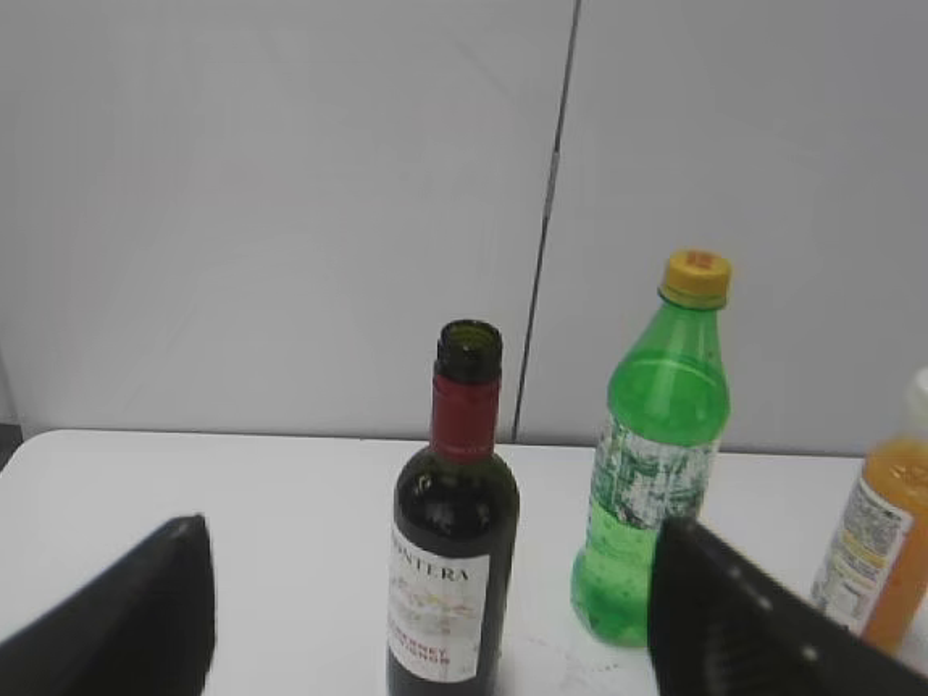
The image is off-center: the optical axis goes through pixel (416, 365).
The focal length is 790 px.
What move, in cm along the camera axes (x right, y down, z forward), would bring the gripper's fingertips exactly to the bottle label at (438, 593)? (0.8, 7.4, 25.0)
